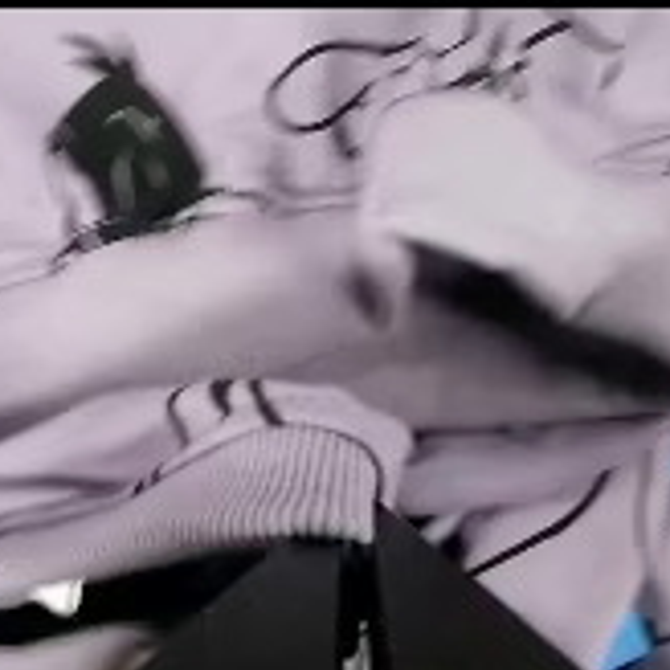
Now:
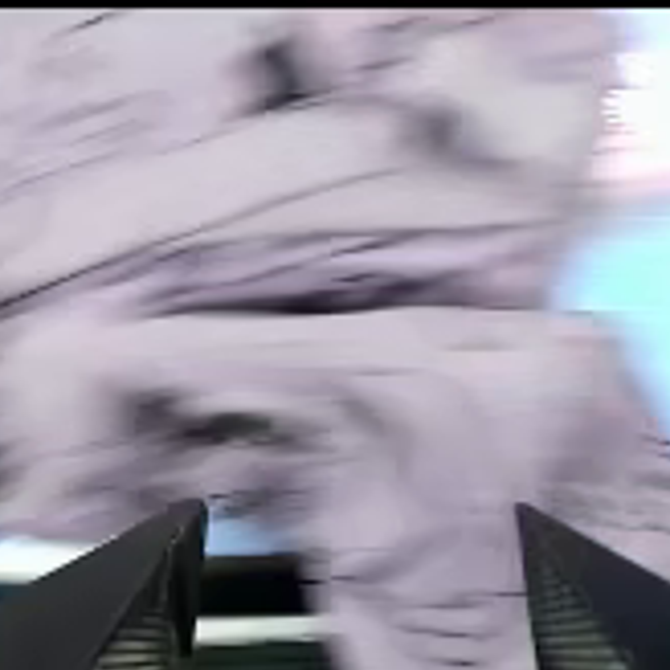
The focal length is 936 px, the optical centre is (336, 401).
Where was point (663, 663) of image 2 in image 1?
on the gripper
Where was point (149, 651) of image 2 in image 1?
on the gripper
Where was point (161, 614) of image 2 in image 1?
on the gripper
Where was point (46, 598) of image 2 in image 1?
on the gripper
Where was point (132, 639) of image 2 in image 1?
on the gripper
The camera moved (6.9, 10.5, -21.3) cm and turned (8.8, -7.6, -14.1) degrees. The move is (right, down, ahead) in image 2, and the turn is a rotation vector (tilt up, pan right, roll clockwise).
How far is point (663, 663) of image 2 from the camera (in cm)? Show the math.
Same point in image 1: it moves with the camera, so can't triangulate
Depth: about 12.9 cm
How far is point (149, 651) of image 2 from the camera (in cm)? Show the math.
Same point in image 1: it moves with the camera, so can't triangulate
Depth: about 16.4 cm
